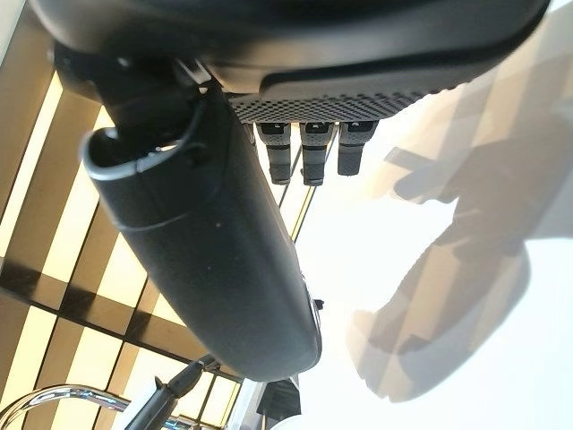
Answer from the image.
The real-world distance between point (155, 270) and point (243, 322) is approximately 3 cm.
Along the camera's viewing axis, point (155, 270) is 6 cm out.
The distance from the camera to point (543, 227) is 8 cm.
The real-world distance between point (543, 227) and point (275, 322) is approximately 8 cm.
